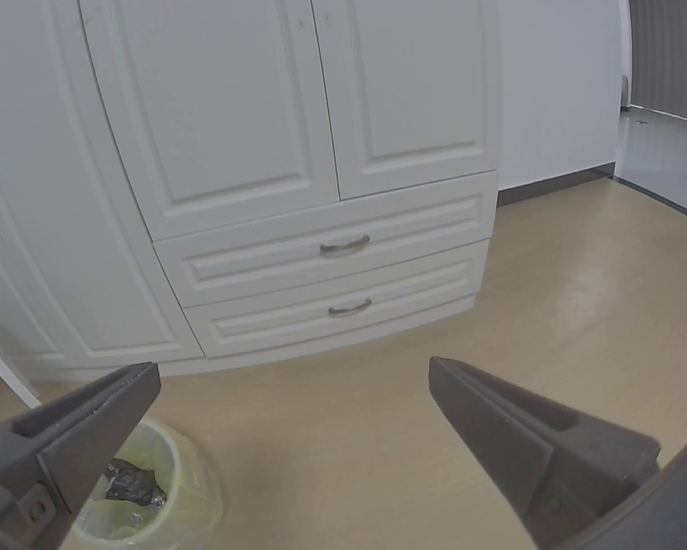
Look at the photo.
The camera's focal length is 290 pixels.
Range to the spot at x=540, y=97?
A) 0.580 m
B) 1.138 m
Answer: B
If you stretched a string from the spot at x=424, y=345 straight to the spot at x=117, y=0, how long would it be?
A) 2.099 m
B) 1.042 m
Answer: B
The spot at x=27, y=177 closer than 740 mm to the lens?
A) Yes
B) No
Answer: A
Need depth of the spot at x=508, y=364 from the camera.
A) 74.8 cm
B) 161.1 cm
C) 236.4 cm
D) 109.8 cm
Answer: A
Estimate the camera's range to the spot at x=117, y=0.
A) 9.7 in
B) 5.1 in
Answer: A
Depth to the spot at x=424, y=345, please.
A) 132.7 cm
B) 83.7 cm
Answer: B
